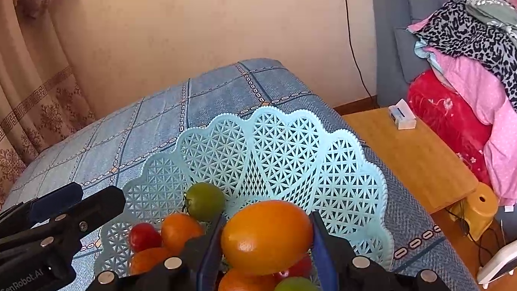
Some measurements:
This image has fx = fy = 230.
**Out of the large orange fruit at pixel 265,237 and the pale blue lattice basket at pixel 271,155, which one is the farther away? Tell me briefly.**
The pale blue lattice basket.

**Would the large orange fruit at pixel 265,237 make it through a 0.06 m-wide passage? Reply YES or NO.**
YES

